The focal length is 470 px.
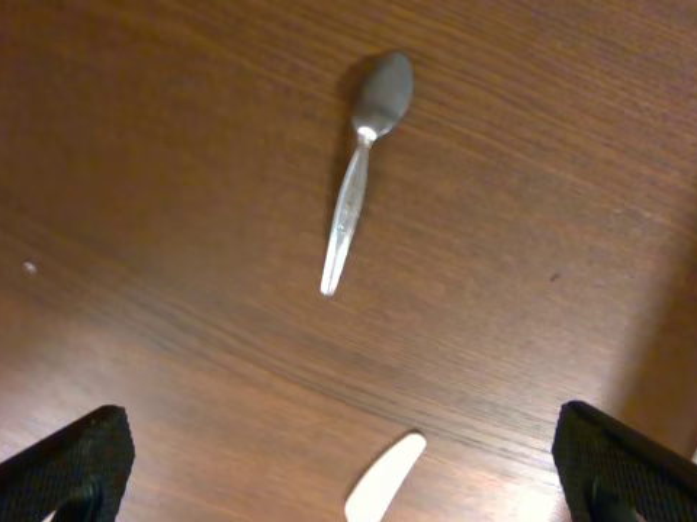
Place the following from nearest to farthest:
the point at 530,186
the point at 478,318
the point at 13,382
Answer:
the point at 530,186 → the point at 478,318 → the point at 13,382

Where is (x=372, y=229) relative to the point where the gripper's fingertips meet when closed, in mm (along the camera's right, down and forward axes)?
(14, -51, 162)

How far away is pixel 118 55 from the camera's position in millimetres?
239

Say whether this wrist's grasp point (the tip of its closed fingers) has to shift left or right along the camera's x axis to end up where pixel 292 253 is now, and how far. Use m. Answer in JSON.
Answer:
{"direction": "left", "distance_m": 0.030}

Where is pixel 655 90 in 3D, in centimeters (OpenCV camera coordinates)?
(15.3, -8.5, 23.4)

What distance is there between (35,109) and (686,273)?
0.36 m

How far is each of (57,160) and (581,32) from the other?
0.916ft

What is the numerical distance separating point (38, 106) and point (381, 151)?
18.3 centimetres

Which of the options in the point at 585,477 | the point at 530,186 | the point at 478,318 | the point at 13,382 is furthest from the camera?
the point at 13,382

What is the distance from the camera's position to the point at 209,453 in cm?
30.0

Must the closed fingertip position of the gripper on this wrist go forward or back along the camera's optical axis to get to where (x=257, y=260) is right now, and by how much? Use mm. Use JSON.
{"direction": "forward", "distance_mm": 169}

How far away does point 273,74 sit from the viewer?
23.9cm

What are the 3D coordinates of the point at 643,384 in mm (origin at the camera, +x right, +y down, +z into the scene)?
(174, 73, 276)

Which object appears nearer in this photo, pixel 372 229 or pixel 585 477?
pixel 585 477

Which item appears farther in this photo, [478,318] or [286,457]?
[286,457]

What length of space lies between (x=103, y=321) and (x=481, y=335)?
0.22m

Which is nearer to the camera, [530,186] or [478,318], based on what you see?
[530,186]

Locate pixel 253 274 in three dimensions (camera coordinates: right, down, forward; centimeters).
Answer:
(-5.4, 0.8, 26.7)

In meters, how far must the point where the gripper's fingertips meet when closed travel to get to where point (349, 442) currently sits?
0.21

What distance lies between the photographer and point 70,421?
0.979 ft

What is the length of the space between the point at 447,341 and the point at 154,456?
202 mm

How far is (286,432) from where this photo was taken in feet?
0.96

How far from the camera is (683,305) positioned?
26.2cm

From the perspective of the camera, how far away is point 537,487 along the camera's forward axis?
0.30 metres

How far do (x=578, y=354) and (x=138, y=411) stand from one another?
0.27 m

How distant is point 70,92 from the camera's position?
0.24m

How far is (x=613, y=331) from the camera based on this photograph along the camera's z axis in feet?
0.88
